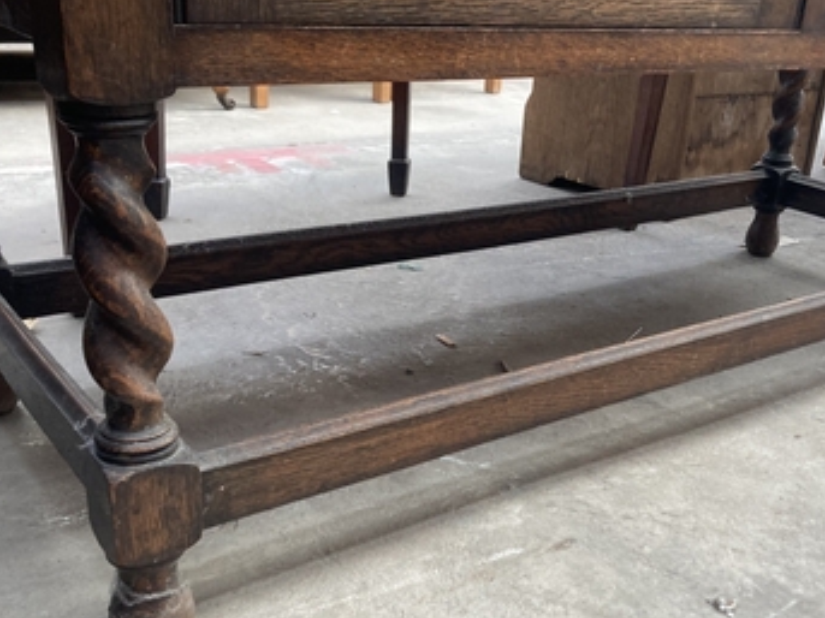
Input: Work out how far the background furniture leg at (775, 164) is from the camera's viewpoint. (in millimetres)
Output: 2189
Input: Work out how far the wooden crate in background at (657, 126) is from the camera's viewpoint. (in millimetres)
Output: 2591
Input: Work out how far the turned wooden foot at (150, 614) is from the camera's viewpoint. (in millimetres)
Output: 1211
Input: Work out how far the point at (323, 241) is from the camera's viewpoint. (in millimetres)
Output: 1676
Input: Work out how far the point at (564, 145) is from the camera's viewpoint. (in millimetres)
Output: 2717
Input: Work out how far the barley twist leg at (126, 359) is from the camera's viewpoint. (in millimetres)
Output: 1154
